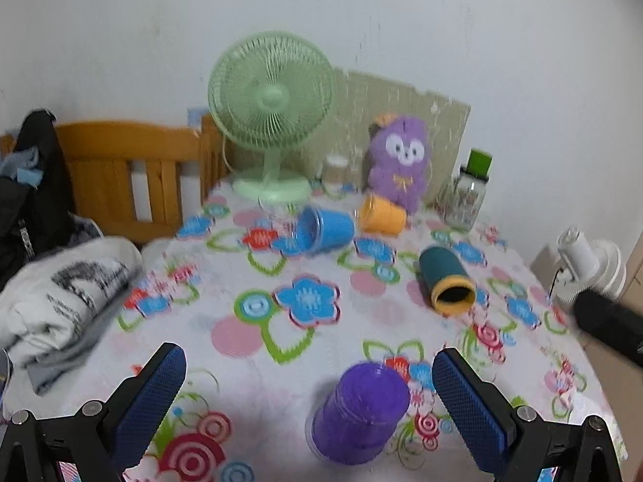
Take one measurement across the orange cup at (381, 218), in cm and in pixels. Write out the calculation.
True size ≈ 6.3 cm
Edge pixels: (379, 233), (386, 199)
Apparent size = sqrt((386 - 379)^2 + (233 - 199)^2) = 35 px
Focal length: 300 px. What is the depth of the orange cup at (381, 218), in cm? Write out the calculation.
Distance from the camera = focal length * true size / apparent size = 300 * 6.3 / 35 = 54.0 cm
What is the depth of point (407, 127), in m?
0.609
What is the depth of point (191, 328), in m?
0.307
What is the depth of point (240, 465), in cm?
19.5
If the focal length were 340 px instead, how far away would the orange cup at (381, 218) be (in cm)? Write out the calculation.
Distance from the camera = focal length * true size / apparent size = 340 * 6.3 / 35 = 61.2 cm
